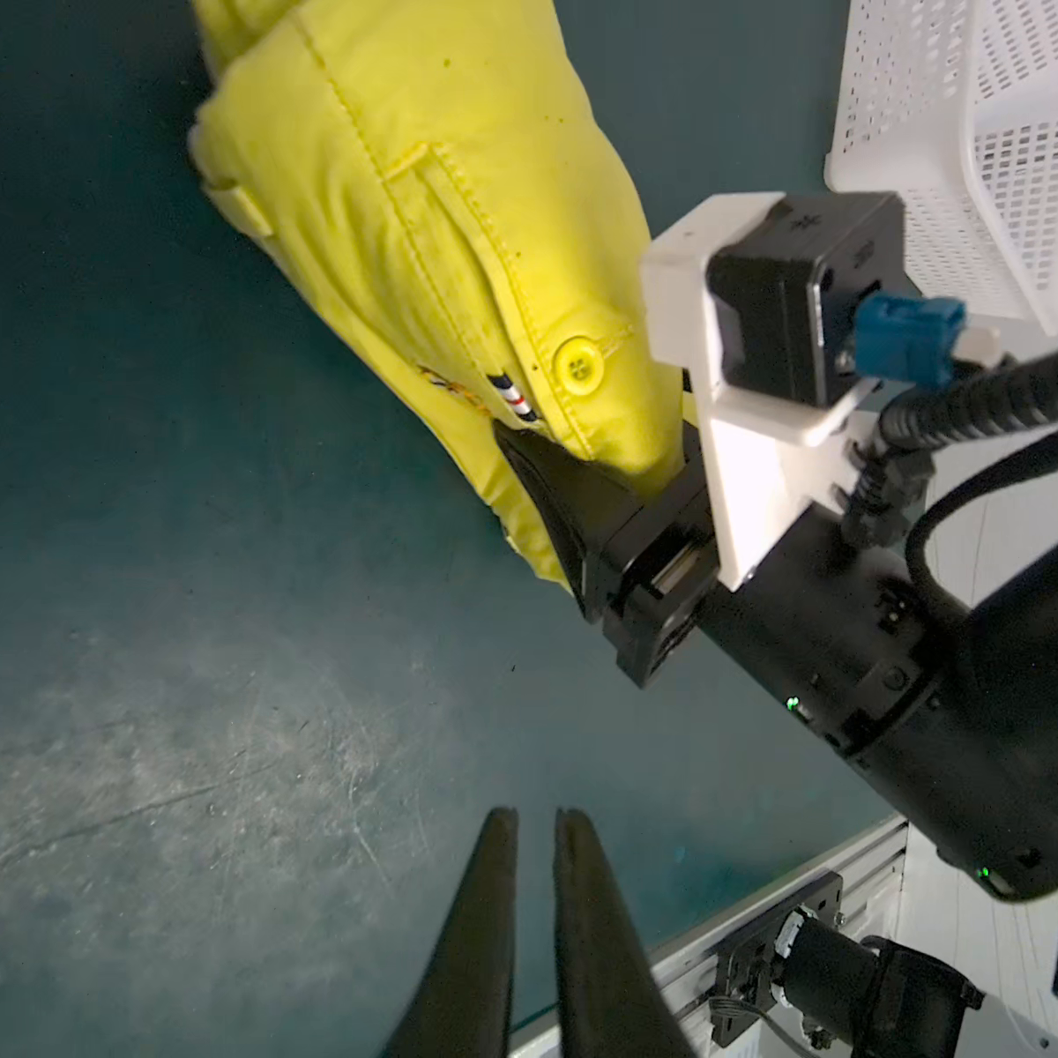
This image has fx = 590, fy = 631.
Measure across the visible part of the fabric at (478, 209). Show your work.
Real size ≈ 9.9 cm
Opposite edges: (337, 333), (591, 111)
Size in the image = √((591 - 337)² + (333 - 111)²) = 337 px
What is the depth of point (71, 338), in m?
0.166
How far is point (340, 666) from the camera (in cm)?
22.5
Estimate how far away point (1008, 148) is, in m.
0.600
